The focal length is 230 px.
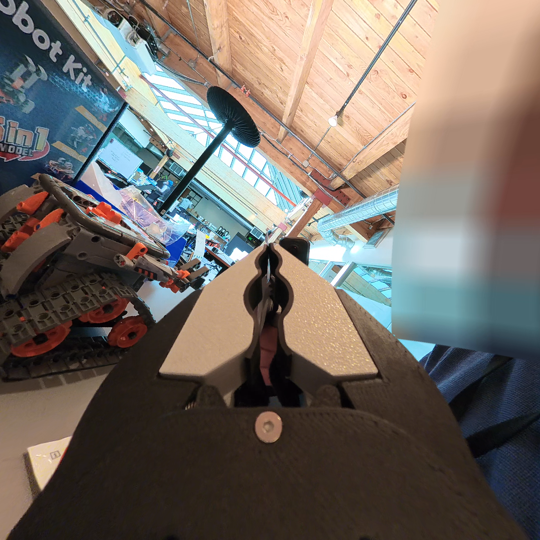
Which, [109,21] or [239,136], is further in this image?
[109,21]

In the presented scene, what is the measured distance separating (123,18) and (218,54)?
1.30 meters

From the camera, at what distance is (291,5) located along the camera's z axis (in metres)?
2.23

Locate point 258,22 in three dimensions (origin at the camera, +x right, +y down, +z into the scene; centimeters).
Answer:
(-12.9, -286.2, 262.5)

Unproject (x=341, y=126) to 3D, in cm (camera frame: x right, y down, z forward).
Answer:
(99.6, -200.1, 316.4)

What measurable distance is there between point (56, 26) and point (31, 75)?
0.05 metres

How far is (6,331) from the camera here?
0.475ft

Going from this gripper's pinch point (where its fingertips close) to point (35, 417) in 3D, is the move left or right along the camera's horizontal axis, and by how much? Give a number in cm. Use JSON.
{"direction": "left", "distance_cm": 15.2}

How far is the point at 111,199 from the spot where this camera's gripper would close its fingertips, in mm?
359

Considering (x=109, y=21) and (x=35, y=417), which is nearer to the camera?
(x=35, y=417)

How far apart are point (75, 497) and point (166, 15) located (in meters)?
5.56

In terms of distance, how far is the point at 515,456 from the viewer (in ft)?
0.63

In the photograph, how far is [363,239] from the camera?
4.43 m

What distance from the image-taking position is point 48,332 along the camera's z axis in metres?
0.17

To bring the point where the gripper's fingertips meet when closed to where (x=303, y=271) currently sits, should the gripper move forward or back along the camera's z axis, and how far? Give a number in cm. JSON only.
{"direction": "back", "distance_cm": 4.5}

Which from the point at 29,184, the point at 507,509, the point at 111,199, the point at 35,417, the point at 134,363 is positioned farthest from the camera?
the point at 111,199

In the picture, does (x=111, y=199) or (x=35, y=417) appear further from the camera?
(x=111, y=199)

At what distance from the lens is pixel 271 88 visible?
3434 mm

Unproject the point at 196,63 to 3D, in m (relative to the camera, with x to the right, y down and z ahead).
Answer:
(-1.244, -3.485, 3.817)

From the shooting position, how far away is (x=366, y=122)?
2.82 meters

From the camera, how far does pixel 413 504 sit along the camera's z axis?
1.55 inches

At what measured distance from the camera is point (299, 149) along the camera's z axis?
413.0 centimetres

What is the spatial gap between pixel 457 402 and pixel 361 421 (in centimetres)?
31.9

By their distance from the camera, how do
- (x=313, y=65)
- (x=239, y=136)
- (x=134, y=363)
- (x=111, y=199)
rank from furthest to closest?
(x=313, y=65), (x=239, y=136), (x=111, y=199), (x=134, y=363)

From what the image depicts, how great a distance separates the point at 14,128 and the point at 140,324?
0.22 meters

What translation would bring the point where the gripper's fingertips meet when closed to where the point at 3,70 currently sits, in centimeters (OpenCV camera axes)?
(-22.0, -14.9, 3.6)

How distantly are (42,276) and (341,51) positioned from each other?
10.411 ft
